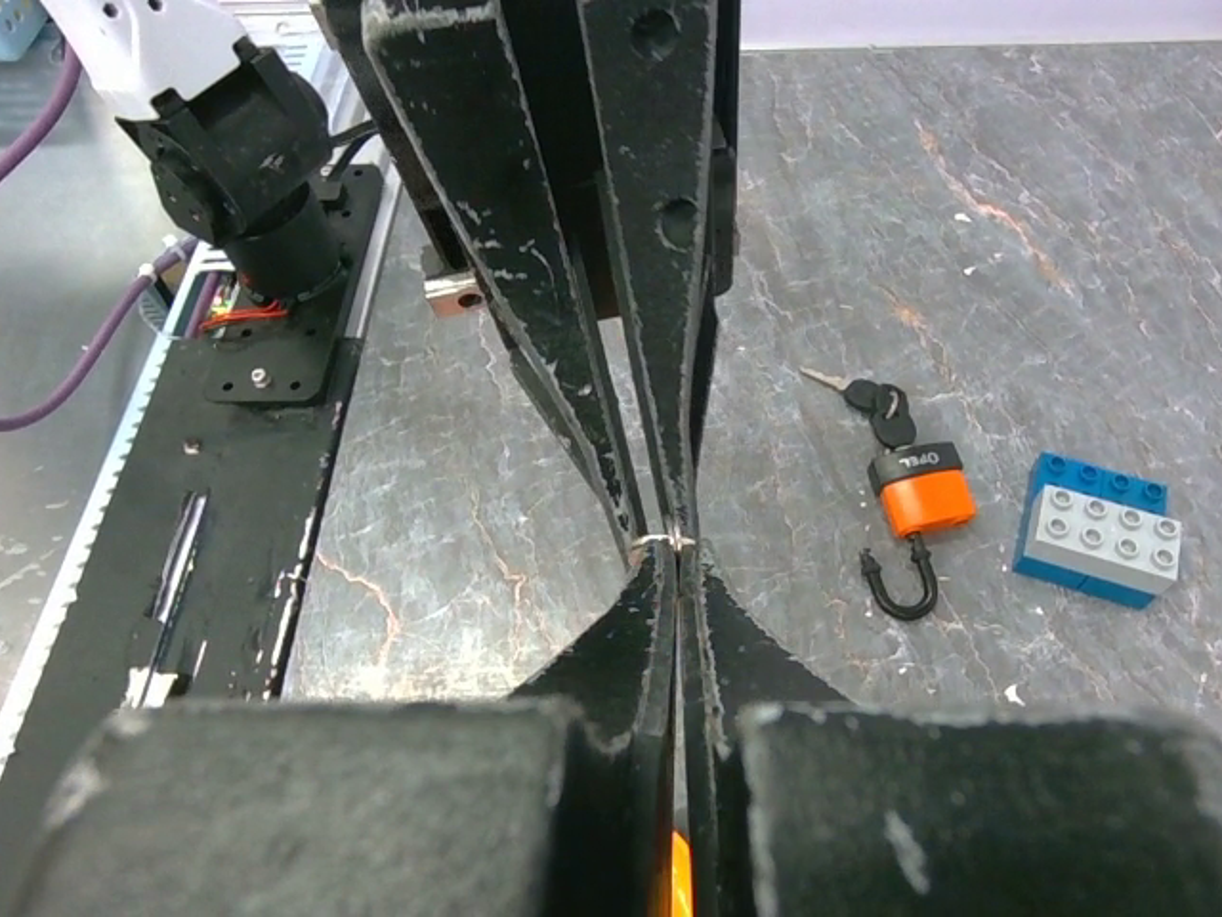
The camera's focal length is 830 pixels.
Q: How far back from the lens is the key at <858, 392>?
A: Maybe 46.9cm.
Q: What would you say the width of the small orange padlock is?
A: Approximately 4.4cm.
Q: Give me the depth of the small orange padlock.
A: 42.0cm or so.
